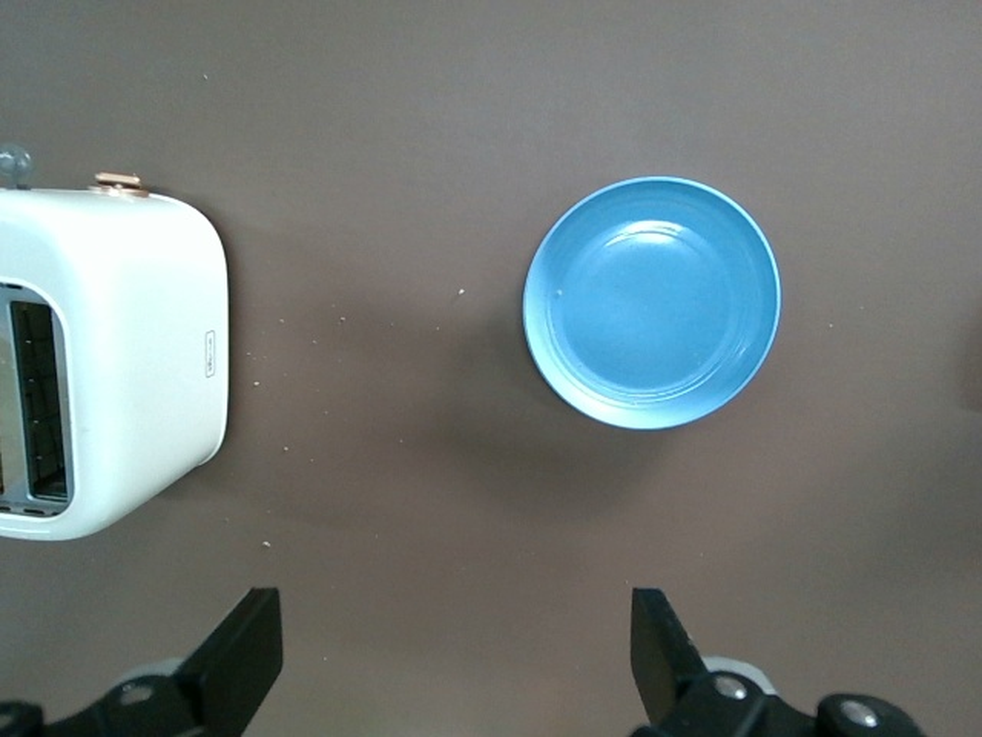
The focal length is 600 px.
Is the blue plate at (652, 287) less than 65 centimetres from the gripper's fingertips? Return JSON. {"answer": true}
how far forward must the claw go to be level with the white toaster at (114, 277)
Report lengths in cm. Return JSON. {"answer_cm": 20.3}
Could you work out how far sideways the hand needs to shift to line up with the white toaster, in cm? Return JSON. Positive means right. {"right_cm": -22.2}
